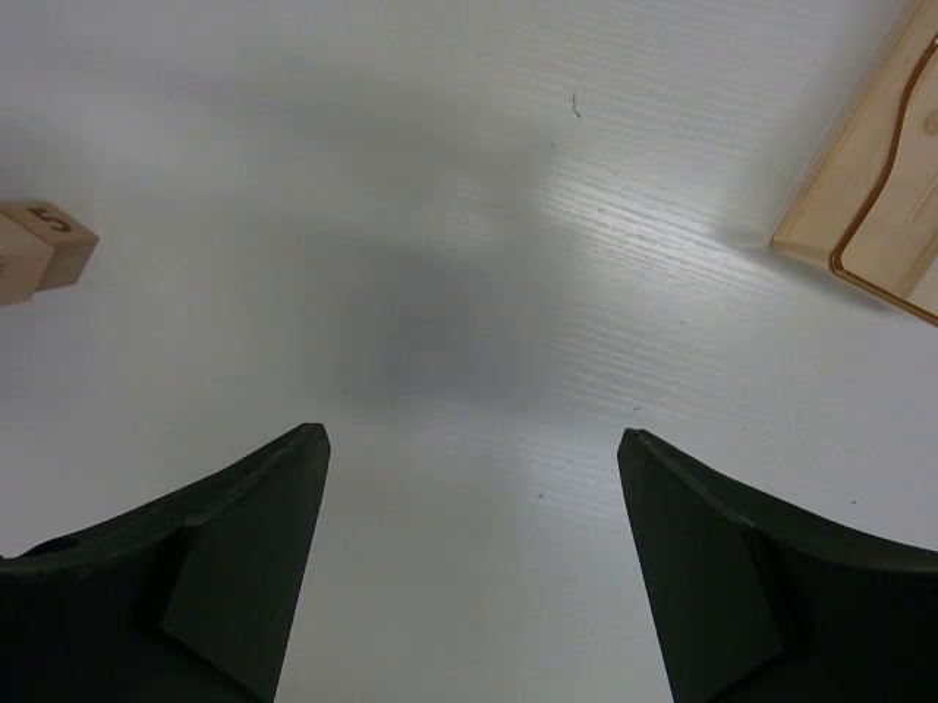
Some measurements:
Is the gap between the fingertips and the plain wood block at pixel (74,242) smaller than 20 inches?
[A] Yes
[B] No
[A] Yes

